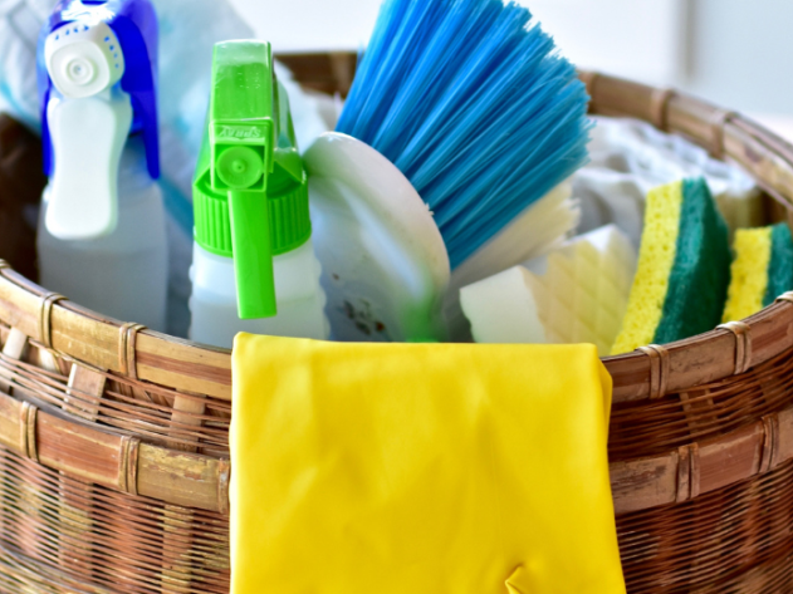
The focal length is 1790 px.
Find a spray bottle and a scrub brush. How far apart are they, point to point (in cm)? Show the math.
Spray bottle: at (102, 155), depth: about 59.7 cm
Scrub brush: at (437, 146), depth: about 61.4 cm
Gap across the image: about 11.3 cm
Depth gap = 61.4 - 59.7 = 1.7 cm
Distance = sqrt(gap across the image^2 + depth gap^2) = sqrt(11.3^2 + 1.7^2) = 11.4 cm
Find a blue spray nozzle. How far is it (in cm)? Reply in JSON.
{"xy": [101, 58], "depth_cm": 59.5}
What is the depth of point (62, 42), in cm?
59.4
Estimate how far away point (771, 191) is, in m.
0.703
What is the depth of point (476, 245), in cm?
63.0
